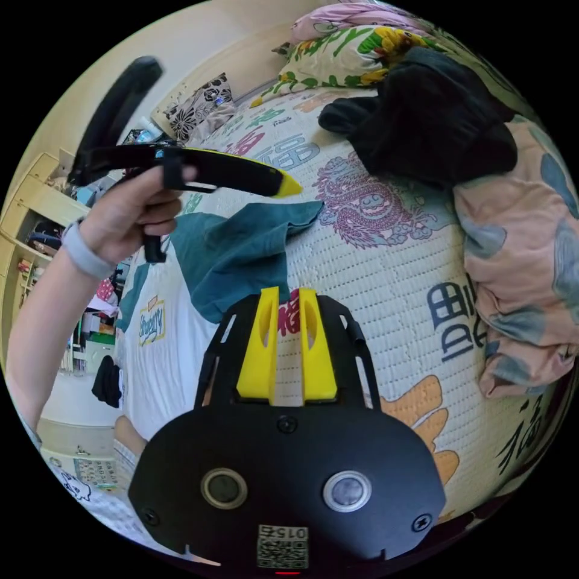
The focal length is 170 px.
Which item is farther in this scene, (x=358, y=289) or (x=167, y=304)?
(x=167, y=304)

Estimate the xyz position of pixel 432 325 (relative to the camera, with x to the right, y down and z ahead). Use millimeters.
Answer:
(121, 27, 114)

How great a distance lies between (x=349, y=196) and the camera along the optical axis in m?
0.177

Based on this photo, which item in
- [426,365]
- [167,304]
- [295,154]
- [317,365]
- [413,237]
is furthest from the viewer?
[167,304]

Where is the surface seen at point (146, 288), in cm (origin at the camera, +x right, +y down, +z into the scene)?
(-44.7, -1.6, 41.3)

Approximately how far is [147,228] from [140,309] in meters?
0.438

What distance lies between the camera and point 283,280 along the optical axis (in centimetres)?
18.4

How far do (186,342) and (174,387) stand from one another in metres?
0.096

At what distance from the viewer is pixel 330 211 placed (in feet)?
0.599

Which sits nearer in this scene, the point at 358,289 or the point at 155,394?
the point at 358,289

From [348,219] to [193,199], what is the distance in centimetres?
43.3

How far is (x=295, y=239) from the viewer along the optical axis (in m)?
0.194

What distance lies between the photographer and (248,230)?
0.729 ft

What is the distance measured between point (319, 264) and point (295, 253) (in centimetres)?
3.4

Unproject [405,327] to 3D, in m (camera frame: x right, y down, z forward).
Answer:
(0.097, 0.029, 0.124)

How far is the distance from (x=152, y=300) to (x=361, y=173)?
51.4 centimetres

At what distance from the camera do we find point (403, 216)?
5.70 inches

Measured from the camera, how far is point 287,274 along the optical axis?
0.187 meters

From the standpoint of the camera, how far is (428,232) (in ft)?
0.428

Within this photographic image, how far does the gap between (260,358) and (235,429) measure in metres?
0.033

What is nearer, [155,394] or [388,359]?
[388,359]

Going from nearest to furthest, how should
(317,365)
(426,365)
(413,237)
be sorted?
(317,365), (426,365), (413,237)

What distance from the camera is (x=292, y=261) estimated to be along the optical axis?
18.8cm
